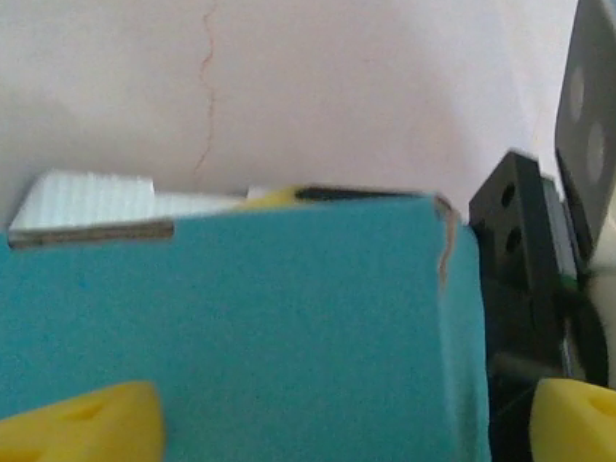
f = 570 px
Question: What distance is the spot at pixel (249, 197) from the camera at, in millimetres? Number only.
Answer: 221

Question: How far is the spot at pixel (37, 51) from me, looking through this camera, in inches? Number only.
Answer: 6.5

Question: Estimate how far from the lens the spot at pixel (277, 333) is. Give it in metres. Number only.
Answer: 0.090

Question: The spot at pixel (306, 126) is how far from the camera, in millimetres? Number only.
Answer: 246

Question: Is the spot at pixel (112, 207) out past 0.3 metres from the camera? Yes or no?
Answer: no

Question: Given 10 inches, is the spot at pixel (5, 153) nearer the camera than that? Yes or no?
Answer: yes

